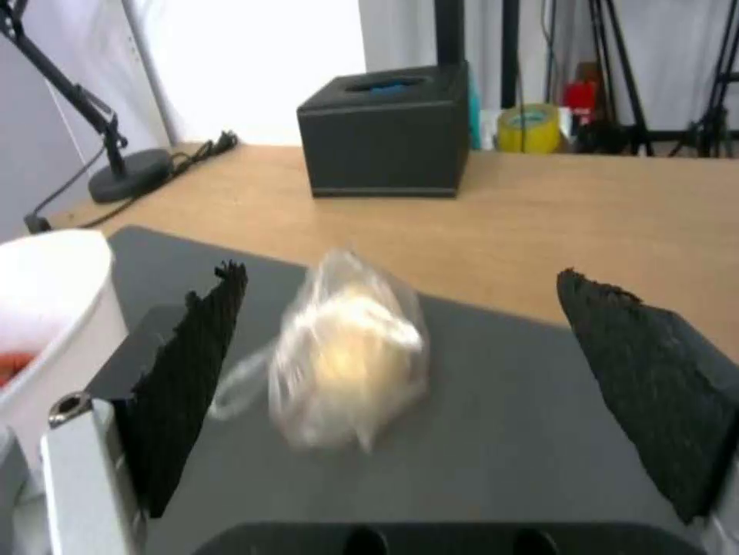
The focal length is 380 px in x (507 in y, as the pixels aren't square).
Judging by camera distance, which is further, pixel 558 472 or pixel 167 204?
pixel 167 204

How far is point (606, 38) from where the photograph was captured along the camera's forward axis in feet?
7.30

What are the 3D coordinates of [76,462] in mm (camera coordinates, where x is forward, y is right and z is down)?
(60, -47, 23)

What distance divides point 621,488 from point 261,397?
0.762ft

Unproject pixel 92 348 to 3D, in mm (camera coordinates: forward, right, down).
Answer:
(237, -176, 35)

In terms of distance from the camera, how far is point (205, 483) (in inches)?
9.56

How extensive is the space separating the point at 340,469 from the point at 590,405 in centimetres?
15.9

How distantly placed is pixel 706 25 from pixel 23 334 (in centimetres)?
291.1

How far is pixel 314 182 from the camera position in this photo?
19.99 inches

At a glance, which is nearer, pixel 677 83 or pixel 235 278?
pixel 235 278

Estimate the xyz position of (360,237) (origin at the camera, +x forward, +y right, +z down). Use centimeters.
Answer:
(42.7, -1.3, -3.1)

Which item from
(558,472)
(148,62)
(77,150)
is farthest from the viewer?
(77,150)

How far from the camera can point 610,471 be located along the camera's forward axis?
8.15 inches

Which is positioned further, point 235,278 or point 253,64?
point 253,64

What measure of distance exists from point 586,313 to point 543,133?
0.72 meters

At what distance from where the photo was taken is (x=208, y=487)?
24.1 cm

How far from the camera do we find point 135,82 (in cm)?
82.7

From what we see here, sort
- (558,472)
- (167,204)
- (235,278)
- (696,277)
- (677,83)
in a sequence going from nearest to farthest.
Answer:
(235,278)
(558,472)
(696,277)
(167,204)
(677,83)

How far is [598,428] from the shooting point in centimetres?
22.5

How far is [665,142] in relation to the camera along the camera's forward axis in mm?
2273

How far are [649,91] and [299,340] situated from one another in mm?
2818

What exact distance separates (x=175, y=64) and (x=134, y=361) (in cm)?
85.9

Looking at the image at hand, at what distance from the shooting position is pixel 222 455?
0.836 ft
